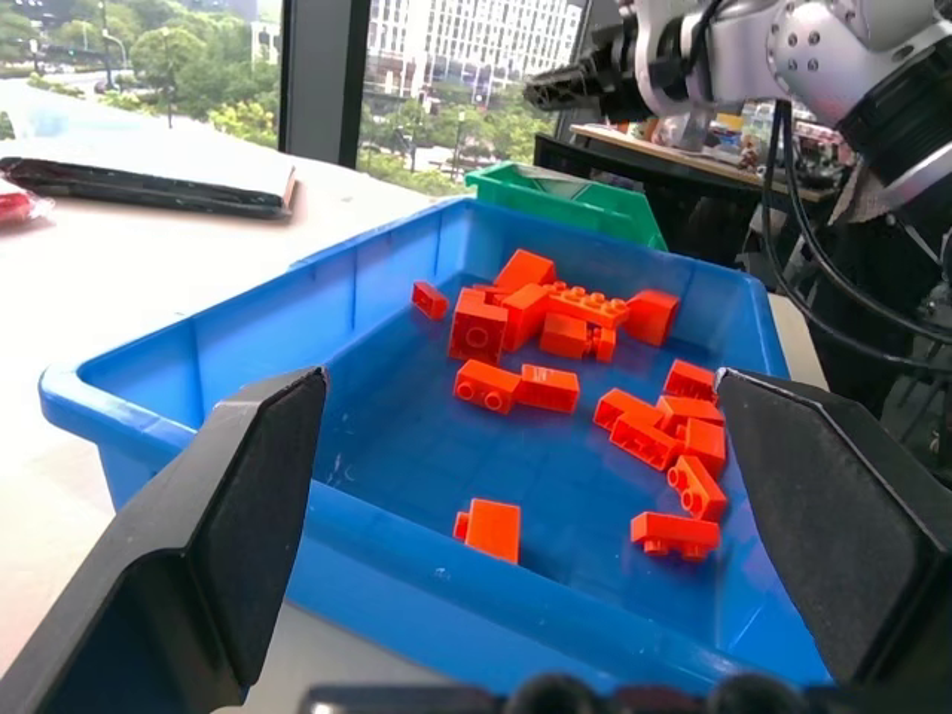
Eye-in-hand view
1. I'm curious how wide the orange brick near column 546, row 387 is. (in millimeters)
About 21 mm.
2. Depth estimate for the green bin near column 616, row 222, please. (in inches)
About 17.5 in.
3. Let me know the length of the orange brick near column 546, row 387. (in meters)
About 0.030 m.
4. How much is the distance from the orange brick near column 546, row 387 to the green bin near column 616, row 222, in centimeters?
About 20.0 cm.
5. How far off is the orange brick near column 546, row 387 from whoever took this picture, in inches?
About 11.8 in.
